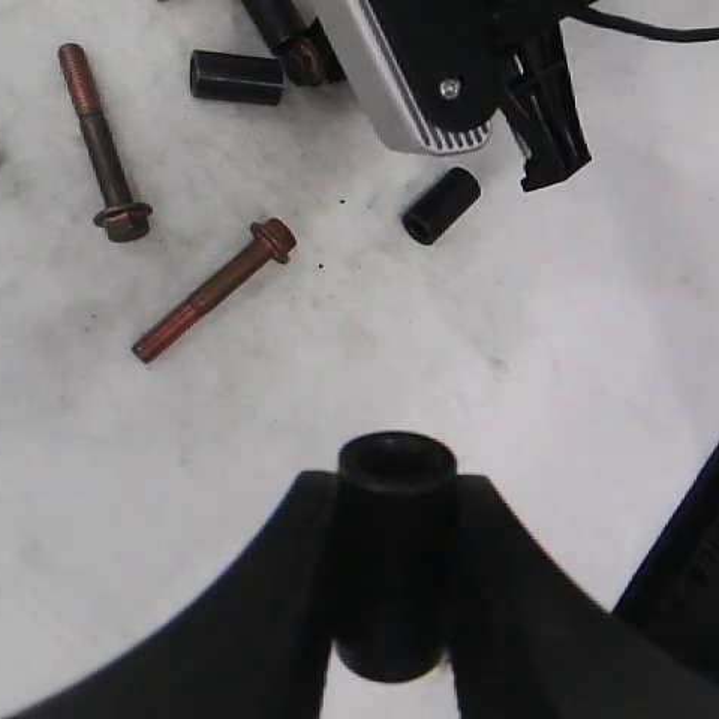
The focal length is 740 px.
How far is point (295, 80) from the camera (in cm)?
30.4
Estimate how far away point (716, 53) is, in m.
0.40
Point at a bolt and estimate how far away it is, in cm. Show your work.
Location: (123, 217)
Edges: (66, 83), (133, 240)
Size in the image = sqrt((133 - 66)**2 + (240 - 83)**2) = 171 px
Physical size ~ 6.3 cm
Depth = focal length * physical size / size in the image = 740 * 6.3 / 171 = 27.3 cm
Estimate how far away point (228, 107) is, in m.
0.30
